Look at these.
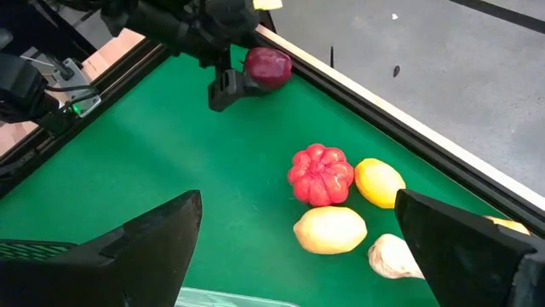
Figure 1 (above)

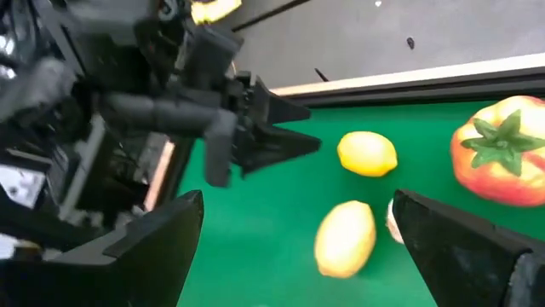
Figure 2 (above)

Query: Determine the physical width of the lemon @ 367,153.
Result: It measures about 0.061 metres.
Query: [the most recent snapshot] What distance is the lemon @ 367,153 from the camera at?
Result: Roughly 0.286 metres.
